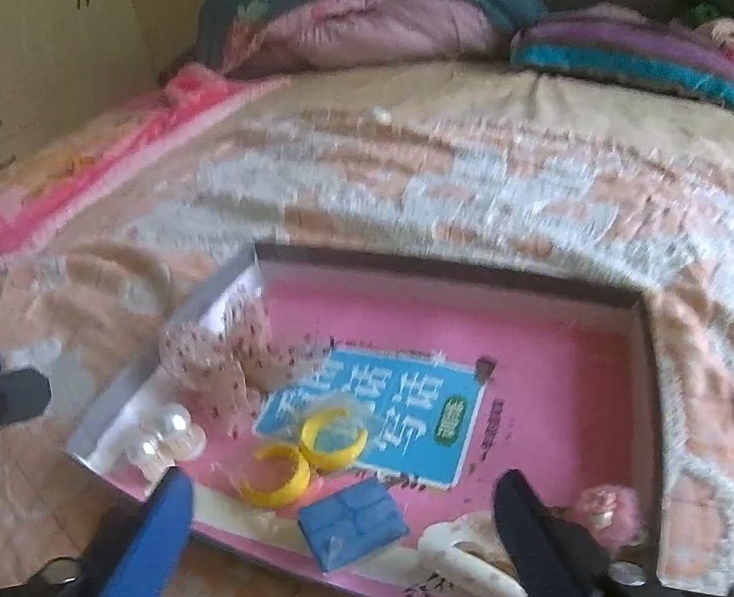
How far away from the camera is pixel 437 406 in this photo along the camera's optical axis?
0.260 m

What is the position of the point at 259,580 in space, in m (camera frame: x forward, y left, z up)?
(0.192, 0.051, -0.133)

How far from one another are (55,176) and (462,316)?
900 millimetres

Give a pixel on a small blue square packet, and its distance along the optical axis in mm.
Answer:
(351, 523), 185 mm

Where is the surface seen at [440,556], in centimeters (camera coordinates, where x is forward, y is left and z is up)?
(16.9, -3.1, -10.3)

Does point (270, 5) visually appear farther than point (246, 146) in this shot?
Yes

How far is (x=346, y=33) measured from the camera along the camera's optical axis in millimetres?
1134

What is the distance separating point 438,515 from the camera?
210mm

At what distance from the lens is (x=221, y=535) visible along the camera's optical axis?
209 mm

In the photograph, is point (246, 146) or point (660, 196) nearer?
point (660, 196)

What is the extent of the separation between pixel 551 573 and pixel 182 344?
24.9cm

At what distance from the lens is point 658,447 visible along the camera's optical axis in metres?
0.187

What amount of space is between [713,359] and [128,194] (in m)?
0.738

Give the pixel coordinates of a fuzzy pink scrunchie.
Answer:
(605, 506)

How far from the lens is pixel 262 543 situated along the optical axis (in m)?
0.204

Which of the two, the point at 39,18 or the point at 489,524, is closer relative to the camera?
the point at 489,524

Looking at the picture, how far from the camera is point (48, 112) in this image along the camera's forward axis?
1926 millimetres

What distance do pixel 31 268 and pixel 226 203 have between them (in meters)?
0.256

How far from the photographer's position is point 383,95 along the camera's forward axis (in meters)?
0.919
